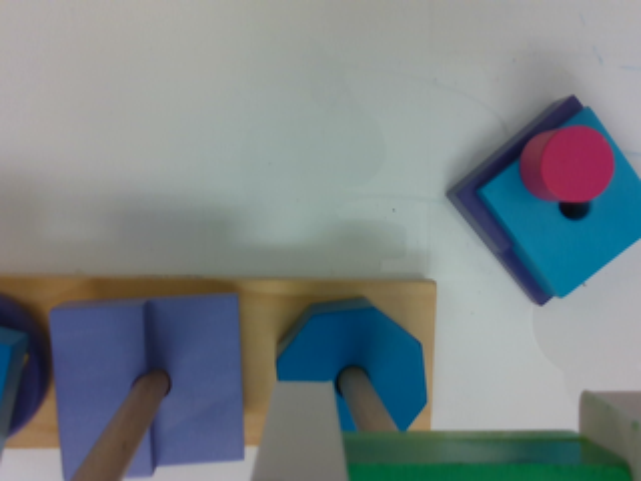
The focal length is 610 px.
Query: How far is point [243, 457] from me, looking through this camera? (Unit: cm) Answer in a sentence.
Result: The distance from the camera to point [243, 457] is 29.2cm.
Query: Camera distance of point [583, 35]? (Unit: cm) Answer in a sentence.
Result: Point [583, 35] sits 33.6cm from the camera.
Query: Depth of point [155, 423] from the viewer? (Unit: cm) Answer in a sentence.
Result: The range from the camera to point [155, 423] is 28.6cm.
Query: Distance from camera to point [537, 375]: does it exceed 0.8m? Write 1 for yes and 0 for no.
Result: 0
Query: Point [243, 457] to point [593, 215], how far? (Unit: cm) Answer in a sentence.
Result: Point [243, 457] and point [593, 215] sit about 21.1cm from each other.
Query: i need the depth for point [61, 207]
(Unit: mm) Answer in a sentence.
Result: In this image, the depth of point [61, 207] is roughly 323mm.
